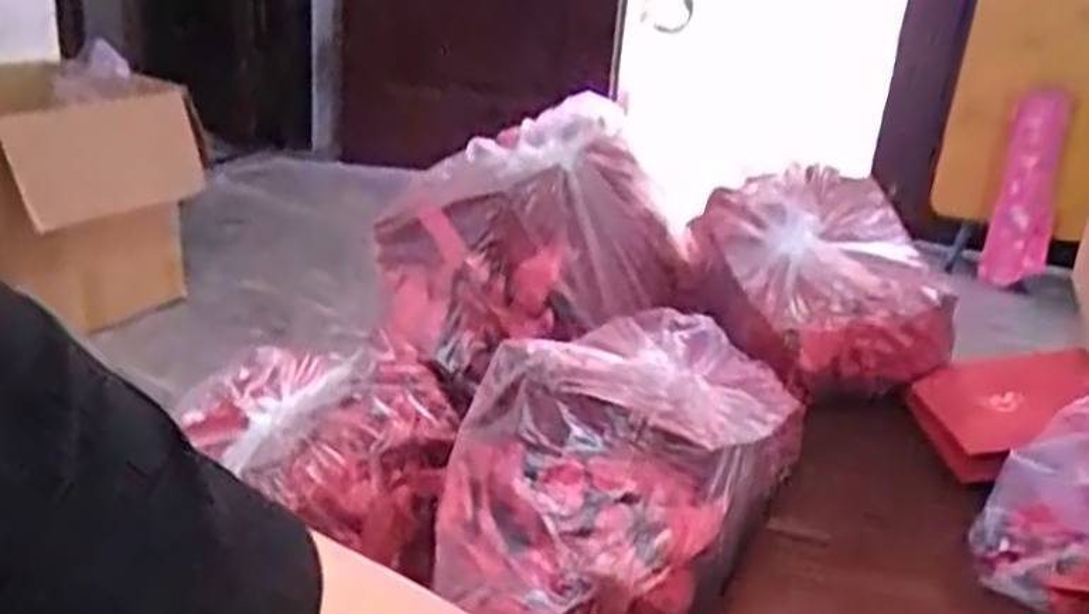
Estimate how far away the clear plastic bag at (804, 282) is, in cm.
75.4
